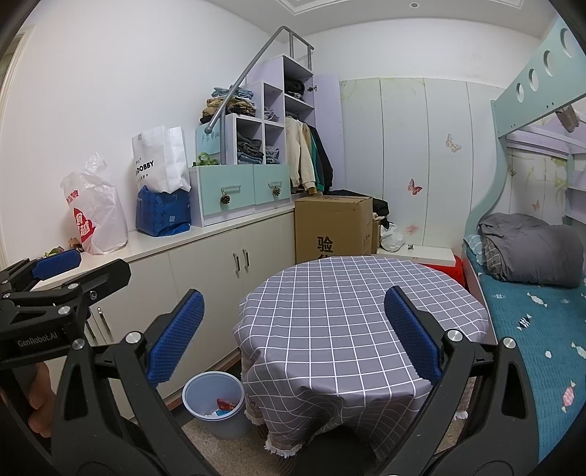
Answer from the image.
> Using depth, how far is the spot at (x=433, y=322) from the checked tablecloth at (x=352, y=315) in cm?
40.2 cm
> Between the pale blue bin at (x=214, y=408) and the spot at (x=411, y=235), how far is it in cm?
187.1 cm
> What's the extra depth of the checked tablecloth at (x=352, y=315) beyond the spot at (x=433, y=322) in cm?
36.7 cm
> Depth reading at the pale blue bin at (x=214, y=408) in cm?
72.4 cm
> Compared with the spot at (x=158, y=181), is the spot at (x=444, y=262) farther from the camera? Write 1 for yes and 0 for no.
1
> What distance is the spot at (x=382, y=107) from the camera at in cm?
164.3 cm
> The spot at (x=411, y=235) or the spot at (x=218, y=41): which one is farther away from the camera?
The spot at (x=411, y=235)
